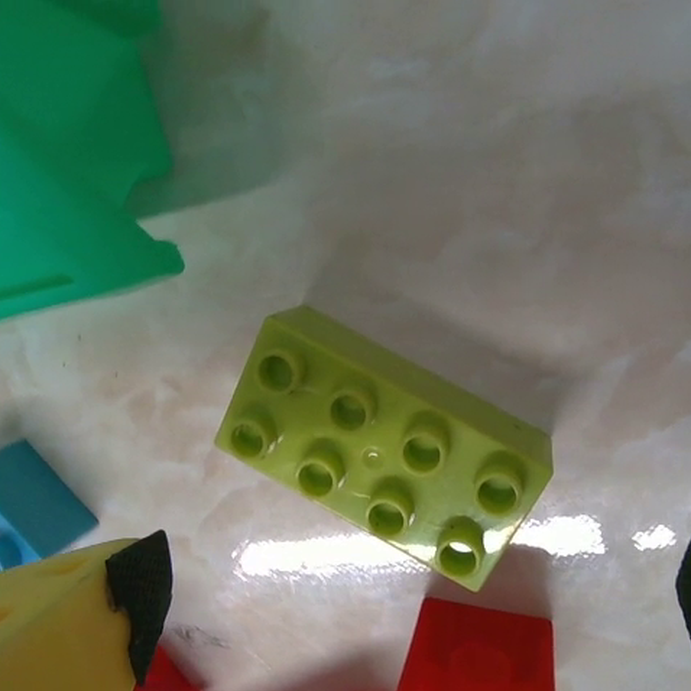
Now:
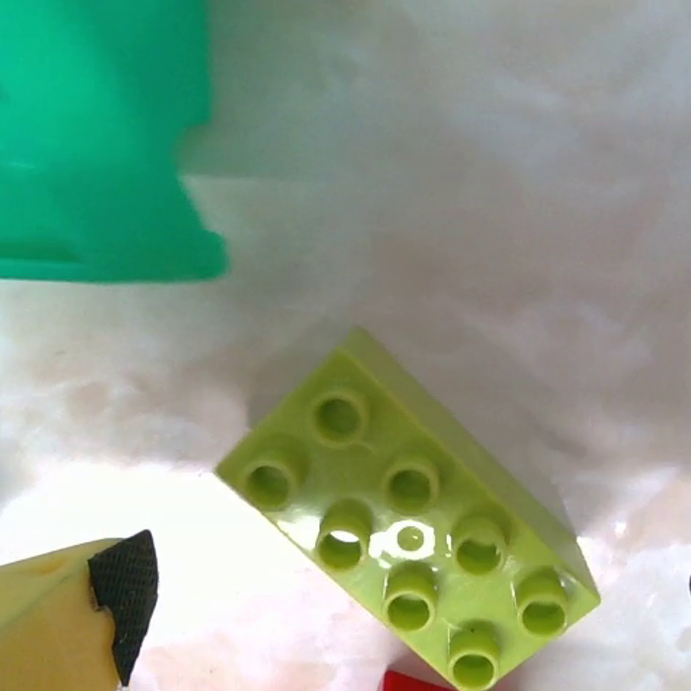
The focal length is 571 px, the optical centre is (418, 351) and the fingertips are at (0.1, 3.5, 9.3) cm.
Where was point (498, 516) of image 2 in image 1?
[434, 420]
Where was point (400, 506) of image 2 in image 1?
[347, 429]
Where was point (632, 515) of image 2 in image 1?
[601, 409]
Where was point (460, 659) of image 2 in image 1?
[443, 553]
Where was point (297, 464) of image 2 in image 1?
[262, 418]
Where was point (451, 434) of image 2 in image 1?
[390, 367]
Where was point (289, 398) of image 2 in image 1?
[244, 367]
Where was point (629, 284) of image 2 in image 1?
[531, 200]
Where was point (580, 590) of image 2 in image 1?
[531, 466]
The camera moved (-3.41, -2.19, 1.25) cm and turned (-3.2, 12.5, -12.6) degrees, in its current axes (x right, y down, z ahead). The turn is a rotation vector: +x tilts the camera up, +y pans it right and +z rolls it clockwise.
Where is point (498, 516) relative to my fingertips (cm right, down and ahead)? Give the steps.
Same point in image 1: (434, 420)
Lens distortion: small
With the camera's turn undone = (434, 420) rotated by (3.2, -12.5, 12.6) degrees = (297, 377)
Shift in x = 297 - 498 = -201 px
Pixels from centre = 297 - 418 = -121 px
Depth = (focal length * move right - pixels from centre * move ahead) / shift = (571 * (-3.41) - (-121) * 1.25) / (-201) = (-1947.11 - (-151.25)) / (-201) = -1795.86 / (-201) = 8.9 cm
Right of the camera = (x - centre x) * depth / focal length = (498 - 418) * 8.9 / 571 = 1.2 cm
Down from the camera = (y - centre y) * depth / focal length = (516 - 351) * 8.9 / 571 = 2.6 cm
Offset = (right, down, depth) - fingertips = (1.2, 2.6, 8.9) - (0.1, 3.5, 9.3) = (1.1, -0.9, -0.4) cm
Would the fingertips close on that exact spot? yes
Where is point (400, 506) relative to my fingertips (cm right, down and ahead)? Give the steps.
Same point in image 1: (347, 429)
Lens distortion: small
With the camera's turn undone = (347, 429) rotated by (3.2, -12.5, 12.6) degrees = (204, 368)
Shift in x = 204 - 400 = -196 px
Pixels from centre = 204 - 418 = -214 px
Depth = (focal length * move right - pixels from centre * move ahead) / shift = (571 * (-3.41) - (-214) * 1.25) / (-196) = (-1947.11 - (-267.5)) / (-196) = -1679.61 / (-196) = 8.6 cm
Right of the camera = (x - centre x) * depth / focal length = (400 - 418) * 8.6 / 571 = -0.3 cm
Down from the camera = (y - centre y) * depth / focal length = (506 - 351) * 8.6 / 571 = 2.3 cm
Offset = (right, down, depth) - fingertips = (-0.3, 2.3, 8.6) - (0.1, 3.5, 9.3) = (-0.4, -1.2, -0.7) cm
Would the fingertips close on that exact spot? maybe
